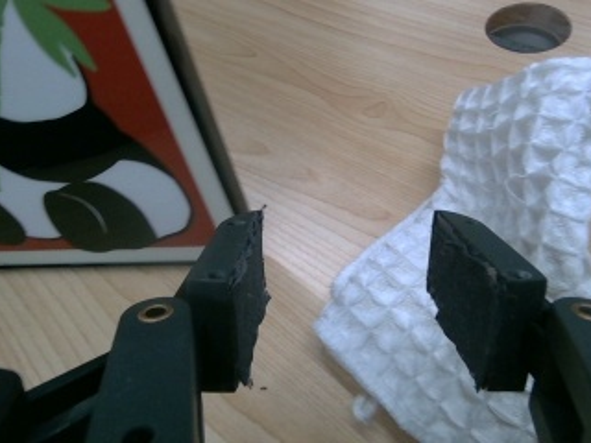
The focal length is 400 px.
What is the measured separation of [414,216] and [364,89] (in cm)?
9.9

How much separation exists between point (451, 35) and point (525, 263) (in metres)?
0.228

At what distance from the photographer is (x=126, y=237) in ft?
0.624

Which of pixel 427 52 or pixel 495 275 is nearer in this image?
pixel 495 275

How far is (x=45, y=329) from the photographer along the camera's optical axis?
211 millimetres

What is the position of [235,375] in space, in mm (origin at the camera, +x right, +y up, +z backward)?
(-11, -28, -73)

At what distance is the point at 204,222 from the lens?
0.570 ft

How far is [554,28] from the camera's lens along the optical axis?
23.8 cm

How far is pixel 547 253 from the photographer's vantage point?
0.377ft

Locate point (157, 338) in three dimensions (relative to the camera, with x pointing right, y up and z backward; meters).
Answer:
(-0.021, -0.018, -0.062)

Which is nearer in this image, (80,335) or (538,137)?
(538,137)

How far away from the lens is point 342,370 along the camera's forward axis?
0.167 metres

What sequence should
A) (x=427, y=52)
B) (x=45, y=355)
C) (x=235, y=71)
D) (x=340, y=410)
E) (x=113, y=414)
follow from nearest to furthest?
1. (x=113, y=414)
2. (x=340, y=410)
3. (x=45, y=355)
4. (x=427, y=52)
5. (x=235, y=71)

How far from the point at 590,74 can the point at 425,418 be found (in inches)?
5.00

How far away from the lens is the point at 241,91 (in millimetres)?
270

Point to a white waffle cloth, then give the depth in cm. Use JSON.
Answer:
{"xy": [523, 165], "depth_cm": 13.5}

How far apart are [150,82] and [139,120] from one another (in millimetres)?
17

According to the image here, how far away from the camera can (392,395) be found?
13.7cm
